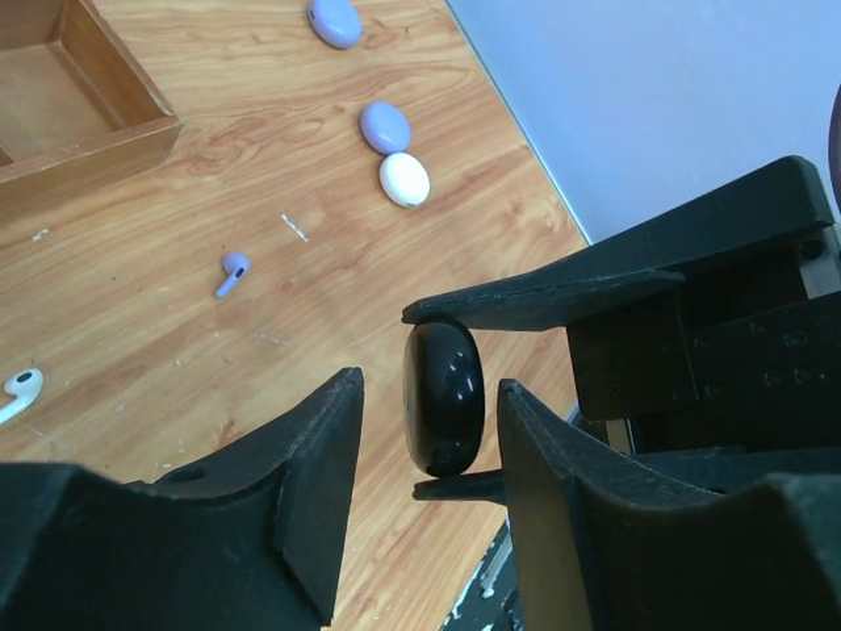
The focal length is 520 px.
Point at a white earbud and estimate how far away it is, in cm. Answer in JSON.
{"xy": [24, 387], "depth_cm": 24.5}
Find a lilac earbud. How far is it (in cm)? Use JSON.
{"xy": [234, 263], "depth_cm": 33.4}
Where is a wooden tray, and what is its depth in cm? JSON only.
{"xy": [86, 121], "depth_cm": 30.2}
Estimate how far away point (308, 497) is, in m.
0.083
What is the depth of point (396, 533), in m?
0.362
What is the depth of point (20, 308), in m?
0.259
